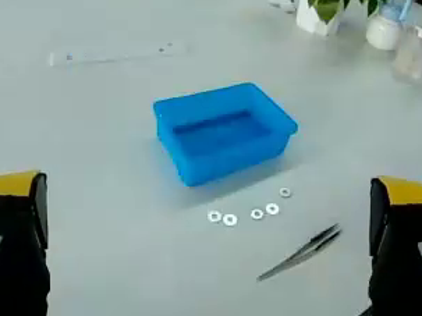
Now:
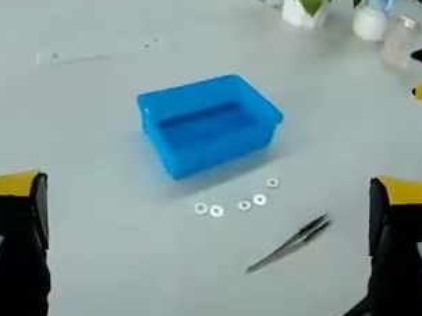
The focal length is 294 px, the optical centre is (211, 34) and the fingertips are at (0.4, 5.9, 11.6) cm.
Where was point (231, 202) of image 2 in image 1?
[244, 211]
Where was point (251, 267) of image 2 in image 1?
[262, 276]
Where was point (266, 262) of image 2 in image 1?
[277, 270]
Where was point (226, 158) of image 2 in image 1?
[240, 166]
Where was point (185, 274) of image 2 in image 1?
[199, 282]
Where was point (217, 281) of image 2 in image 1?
[227, 289]
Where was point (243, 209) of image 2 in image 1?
[255, 218]
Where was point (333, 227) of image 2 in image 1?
[343, 237]
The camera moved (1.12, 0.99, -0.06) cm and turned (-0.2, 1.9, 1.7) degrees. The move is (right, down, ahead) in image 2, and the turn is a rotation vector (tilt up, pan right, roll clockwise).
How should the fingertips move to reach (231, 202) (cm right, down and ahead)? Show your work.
Match in image 1: (244, 211)
Lens distortion: too large to triangulate
Estimated depth ≈ 30.6 cm
Right of the camera ≈ 2.4 cm
Down from the camera ≈ 19.7 cm
From the fingertips = (right, down, depth) - fingertips = (2.4, 19.7, 30.6) - (0.4, 5.9, 11.6) = (2.0, 13.8, 19.0) cm
Between the fingers? no
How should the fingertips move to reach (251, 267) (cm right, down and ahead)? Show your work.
Match in image 1: (262, 276)
Lens distortion: too large to triangulate
Estimated depth ≈ 22.7 cm
Right of the camera ≈ 4.0 cm
Down from the camera ≈ 23.6 cm
From the fingertips = (right, down, depth) - fingertips = (4.0, 23.6, 22.7) - (0.4, 5.9, 11.6) = (3.6, 17.7, 11.1) cm
Between the fingers? no
